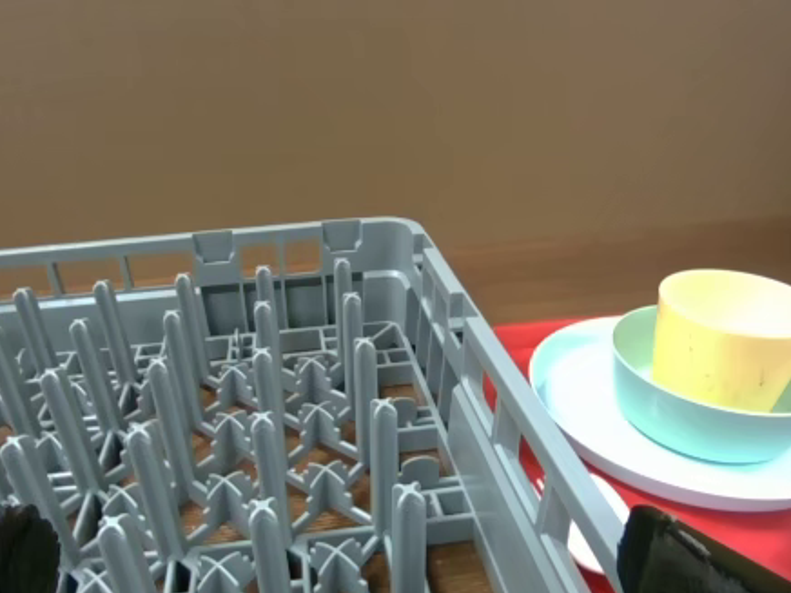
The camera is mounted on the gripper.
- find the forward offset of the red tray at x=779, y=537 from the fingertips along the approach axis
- Approximately 143 mm.
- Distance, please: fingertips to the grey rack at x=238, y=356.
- I'd put it at 350 mm.
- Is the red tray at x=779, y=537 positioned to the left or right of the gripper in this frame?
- Confirmed: right.
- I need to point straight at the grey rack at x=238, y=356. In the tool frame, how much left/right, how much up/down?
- Shift 75 mm left and 139 mm down.
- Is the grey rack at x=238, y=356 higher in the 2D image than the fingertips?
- Yes.
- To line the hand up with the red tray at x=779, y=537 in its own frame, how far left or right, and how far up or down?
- It's 218 mm right and 148 mm down.
